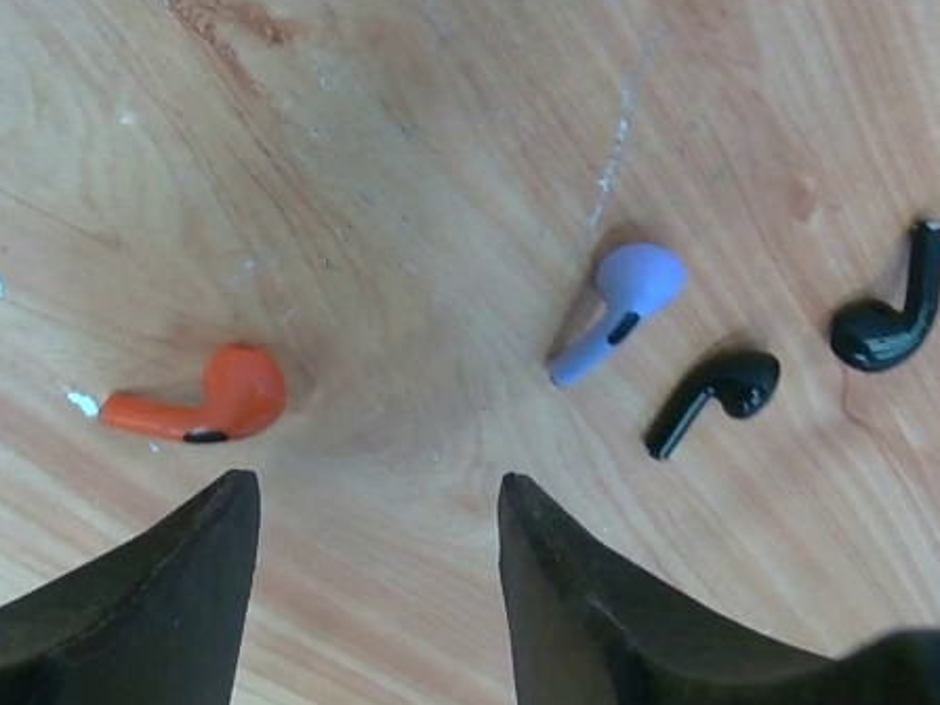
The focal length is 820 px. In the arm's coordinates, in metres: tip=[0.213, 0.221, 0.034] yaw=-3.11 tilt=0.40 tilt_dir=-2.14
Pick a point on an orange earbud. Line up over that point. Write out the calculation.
Orange earbud: pixel (242, 392)
Going straight down, the gripper lands at: (357, 436)
Offset right in the image ≈ -0.021 m
Offset up in the image ≈ 0.017 m
Image right, in the arm's axes = (cos(yaw), sin(yaw)) = (cos(-3.11), sin(-3.11)) = (-1.000, -0.032)
Image up, in the arm's axes = (-sin(yaw), cos(yaw)) = (0.032, -1.000)
Move = offset right · image right + offset up · image up = -0.021 · (-1.000, -0.032) + 0.017 · (0.032, -1.000) = (0.022, -0.016) m
Goal = tip + move = (0.213, 0.221) + (0.022, -0.016) = (0.235, 0.205) m
Distance to move = √(0.022² + (-0.016)²) = 0.027 m
Lined up before moving (within 0.02 m)? 0.027 ≥ 0.02, so no
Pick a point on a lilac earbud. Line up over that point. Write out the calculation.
Lilac earbud: pixel (617, 306)
Going straight down, the gripper lands at: (357, 436)
Offset right in the image ≈ 0.046 m
Offset up in the image ≈ 0.030 m
Image right, in the arm's axes = (cos(yaw), sin(yaw)) = (cos(-3.11), sin(-3.11)) = (-1.000, -0.032)
Image up, in the arm's axes = (-sin(yaw), cos(yaw)) = (0.032, -1.000)
Move = offset right · image right + offset up · image up = 0.046 · (-1.000, -0.032) + 0.030 · (0.032, -1.000) = (-0.045, -0.031) m
Goal = tip + move = (0.213, 0.221) + (-0.045, -0.031) = (0.168, 0.190) m
Distance to move = √((-0.045)² + (-0.031)²) = 0.055 m
Lined up before moving (within 0.02 m)? 0.055 ≥ 0.02, so no
